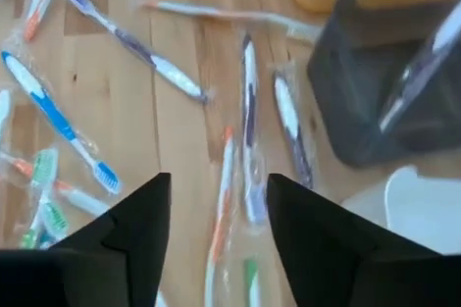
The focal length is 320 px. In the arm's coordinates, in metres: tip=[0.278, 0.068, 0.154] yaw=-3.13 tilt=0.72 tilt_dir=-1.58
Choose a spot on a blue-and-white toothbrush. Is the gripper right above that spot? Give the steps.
Blue-and-white toothbrush: pixel (107, 179)
Spot straight below the gripper: (199, 225)
Gap right in the picture ≈ -0.079 m
Gap up in the picture ≈ 0.037 m
Picture right, in the arm's axes = (cos(yaw), sin(yaw)) = (cos(-3.13), sin(-3.13)) = (-1.000, -0.012)
Picture up, in the arm's axes = (-sin(yaw), cos(yaw)) = (0.012, -1.000)
Move = gap right · picture right + gap up · picture up = -0.079 · (-1.000, -0.012) + 0.037 · (0.012, -1.000) = (0.079, -0.036) m
Target = tip + move = (0.278, 0.068) + (0.079, -0.036) = (0.357, 0.032) m
Distance to move = √(0.079² + (-0.036)²) = 0.087 m
Lined up (within 0.02 m)? 0.087 ≥ 0.02, so no
